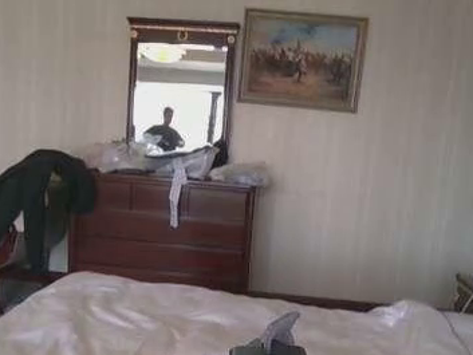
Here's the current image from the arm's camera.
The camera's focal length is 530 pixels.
Is the framed painting at (302, 62)'s width bigger than 40 centimeters? Return JSON.
Answer: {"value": true}
Let me know the depth of the framed painting at (302, 62). Answer in centimetres. A rough figure will do. Return JSON.
Answer: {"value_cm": 352}
Please tell me the depth of the dark dresser at (126, 237) as seen from the camera. Answer in centimetres. A rough figure will do. Return JSON.
Answer: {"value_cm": 332}
